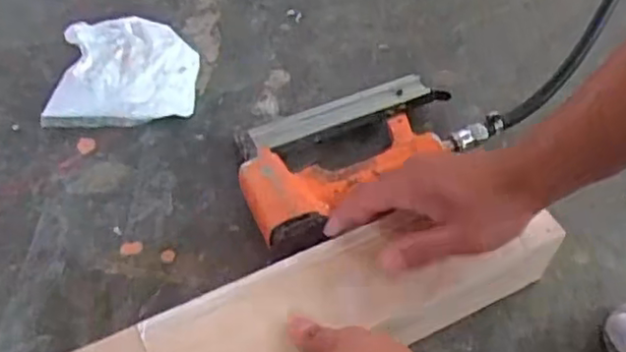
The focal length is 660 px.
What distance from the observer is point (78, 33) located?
0.728m

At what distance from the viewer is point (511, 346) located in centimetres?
56.5

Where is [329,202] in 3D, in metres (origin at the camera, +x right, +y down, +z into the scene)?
(0.015, 0.024, 0.594)

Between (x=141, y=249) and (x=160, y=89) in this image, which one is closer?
(x=141, y=249)

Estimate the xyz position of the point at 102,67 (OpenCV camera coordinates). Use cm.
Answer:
(-22.5, -11.6, 70.4)

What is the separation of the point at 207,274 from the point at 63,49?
1.115 ft

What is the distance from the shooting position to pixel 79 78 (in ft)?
2.325

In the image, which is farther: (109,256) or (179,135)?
(179,135)

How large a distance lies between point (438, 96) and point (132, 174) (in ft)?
1.083

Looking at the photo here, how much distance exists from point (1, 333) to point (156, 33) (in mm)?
344

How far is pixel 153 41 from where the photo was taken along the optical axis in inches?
27.99

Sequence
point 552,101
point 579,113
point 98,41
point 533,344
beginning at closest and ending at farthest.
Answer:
point 579,113
point 533,344
point 552,101
point 98,41

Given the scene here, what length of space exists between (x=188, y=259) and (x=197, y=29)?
48.4 cm

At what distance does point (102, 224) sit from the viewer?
0.635 meters

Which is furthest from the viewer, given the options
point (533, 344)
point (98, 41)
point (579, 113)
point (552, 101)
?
point (98, 41)

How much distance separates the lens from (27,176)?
665 millimetres

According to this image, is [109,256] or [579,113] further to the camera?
[109,256]

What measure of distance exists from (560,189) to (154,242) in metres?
0.364

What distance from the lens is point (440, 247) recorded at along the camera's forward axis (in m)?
0.480

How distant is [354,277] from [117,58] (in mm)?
380

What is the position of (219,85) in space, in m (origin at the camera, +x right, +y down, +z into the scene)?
(-0.103, -0.100, 0.727)

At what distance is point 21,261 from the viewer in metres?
0.610

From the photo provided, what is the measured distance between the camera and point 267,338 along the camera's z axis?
479mm
